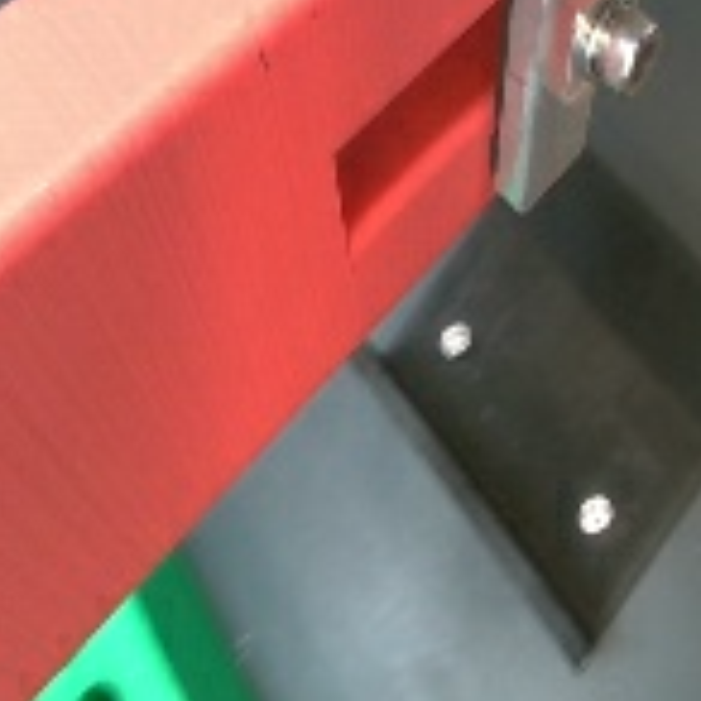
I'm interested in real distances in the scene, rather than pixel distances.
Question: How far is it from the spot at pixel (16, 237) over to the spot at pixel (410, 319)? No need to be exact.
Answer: 10 inches.

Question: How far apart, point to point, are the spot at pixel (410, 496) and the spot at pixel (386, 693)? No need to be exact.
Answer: 2 inches.

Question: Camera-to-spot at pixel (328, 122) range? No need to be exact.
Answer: 4 inches.

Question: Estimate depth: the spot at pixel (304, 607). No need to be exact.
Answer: 13 inches.

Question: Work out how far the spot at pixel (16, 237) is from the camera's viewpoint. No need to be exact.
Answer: 3 inches.

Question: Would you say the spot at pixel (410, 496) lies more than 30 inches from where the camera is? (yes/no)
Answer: No.

